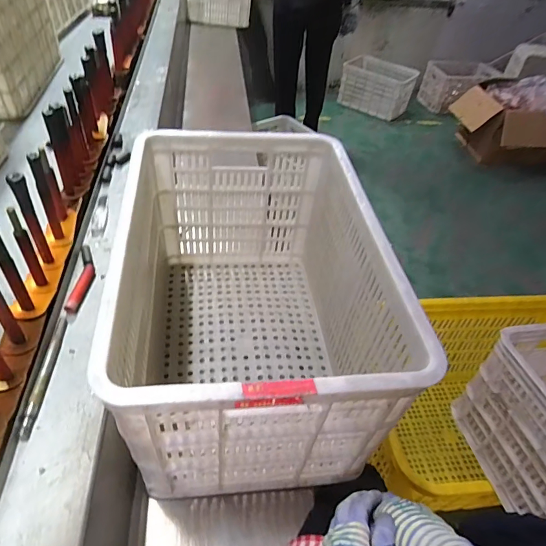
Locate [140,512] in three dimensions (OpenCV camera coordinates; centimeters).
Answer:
(-19.1, 34.7, 53.5)

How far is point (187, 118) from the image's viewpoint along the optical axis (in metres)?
1.563

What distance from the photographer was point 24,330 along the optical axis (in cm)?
50.5

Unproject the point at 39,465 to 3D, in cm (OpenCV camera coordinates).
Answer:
(-25.6, 21.1, 40.7)

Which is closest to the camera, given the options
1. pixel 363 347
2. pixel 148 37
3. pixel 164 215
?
pixel 363 347

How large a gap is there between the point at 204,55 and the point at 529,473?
229.7 centimetres

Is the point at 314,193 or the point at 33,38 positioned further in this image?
the point at 33,38

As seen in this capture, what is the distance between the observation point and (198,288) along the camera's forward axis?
2.851 feet

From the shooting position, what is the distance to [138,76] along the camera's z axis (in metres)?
1.274

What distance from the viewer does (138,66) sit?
4.392ft

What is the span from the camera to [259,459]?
1.659ft

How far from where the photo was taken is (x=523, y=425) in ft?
2.671

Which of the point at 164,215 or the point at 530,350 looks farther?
the point at 530,350

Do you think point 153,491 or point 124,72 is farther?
point 124,72

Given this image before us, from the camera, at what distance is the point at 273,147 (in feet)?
2.519

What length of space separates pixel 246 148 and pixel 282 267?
11.95 inches

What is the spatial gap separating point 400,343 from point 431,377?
9.3cm

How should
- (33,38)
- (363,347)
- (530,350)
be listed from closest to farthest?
(363,347)
(530,350)
(33,38)

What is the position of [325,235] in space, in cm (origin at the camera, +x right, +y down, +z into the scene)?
(10.1, -7.0, 79.5)

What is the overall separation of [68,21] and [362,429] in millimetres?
1838

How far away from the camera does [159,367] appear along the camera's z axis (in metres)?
0.710

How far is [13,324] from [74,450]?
0.179 meters

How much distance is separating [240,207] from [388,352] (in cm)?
47.1
